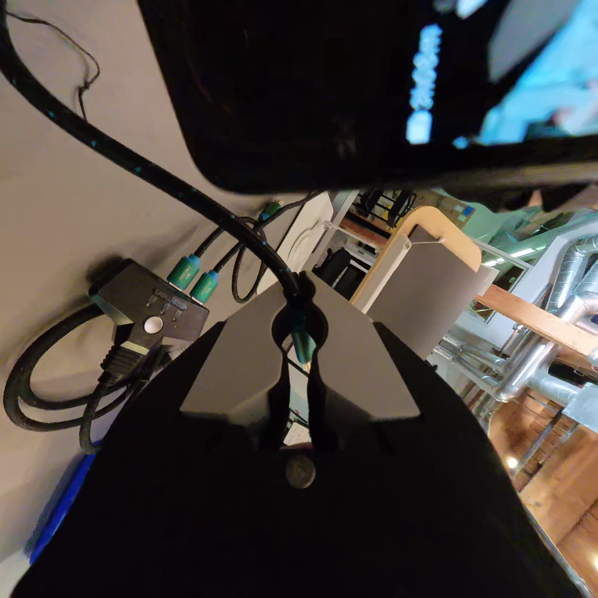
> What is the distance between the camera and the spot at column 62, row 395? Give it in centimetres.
22.5 cm.
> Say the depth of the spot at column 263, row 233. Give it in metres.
0.336 m.
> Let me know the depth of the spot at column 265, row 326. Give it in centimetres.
9.3 cm.
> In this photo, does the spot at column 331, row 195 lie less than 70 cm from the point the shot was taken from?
Yes.
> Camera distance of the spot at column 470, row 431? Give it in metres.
0.061 m.
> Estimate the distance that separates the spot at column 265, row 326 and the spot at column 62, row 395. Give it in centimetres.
25.2 cm.
